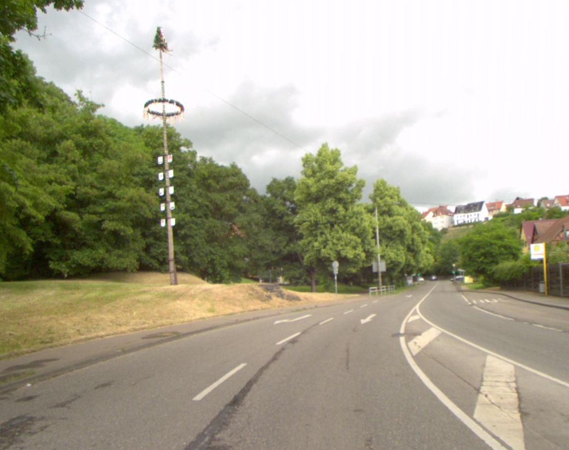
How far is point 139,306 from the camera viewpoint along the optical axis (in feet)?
68.4

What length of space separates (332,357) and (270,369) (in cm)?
172

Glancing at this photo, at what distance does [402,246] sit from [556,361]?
167 ft

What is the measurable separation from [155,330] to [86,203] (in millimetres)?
25930

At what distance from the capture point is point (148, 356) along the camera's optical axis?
11.0m

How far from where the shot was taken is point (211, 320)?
65.8 feet

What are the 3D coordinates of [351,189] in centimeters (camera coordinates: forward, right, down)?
(4786, 695, -348)

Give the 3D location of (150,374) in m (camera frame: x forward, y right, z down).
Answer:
(8.73, -2.64, 2.94)

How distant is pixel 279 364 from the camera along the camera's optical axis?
9.40 m

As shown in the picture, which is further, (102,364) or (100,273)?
(100,273)

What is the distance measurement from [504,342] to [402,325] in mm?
5038

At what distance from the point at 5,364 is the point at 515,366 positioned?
10653 mm

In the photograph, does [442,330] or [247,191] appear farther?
[247,191]

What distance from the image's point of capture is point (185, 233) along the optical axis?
4660 centimetres

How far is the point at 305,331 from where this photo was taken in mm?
15683

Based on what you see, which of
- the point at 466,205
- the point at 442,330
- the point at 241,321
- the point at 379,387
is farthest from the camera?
the point at 466,205

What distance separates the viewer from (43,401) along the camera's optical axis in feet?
22.4

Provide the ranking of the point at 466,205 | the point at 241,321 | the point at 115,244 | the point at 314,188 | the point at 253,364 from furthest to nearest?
1. the point at 314,188
2. the point at 115,244
3. the point at 466,205
4. the point at 241,321
5. the point at 253,364

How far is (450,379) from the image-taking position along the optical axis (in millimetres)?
7340

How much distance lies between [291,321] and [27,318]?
1007cm

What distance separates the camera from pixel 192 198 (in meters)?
49.5

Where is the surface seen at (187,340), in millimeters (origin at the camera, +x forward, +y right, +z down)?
(13913, -3022, 3586)

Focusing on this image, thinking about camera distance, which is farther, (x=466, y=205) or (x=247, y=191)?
(x=247, y=191)
